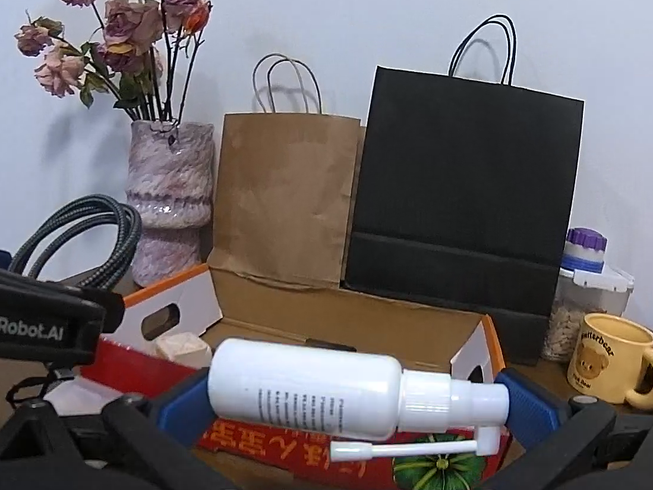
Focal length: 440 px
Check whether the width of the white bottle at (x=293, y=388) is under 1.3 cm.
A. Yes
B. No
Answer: B.
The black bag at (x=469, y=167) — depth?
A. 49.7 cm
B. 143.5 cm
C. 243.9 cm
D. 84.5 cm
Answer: A.
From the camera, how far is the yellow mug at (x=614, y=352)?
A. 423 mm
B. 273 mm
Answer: A.
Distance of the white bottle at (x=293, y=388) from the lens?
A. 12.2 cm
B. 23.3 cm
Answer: A.
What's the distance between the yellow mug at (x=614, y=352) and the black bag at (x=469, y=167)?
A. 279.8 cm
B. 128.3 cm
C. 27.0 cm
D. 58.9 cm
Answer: C.
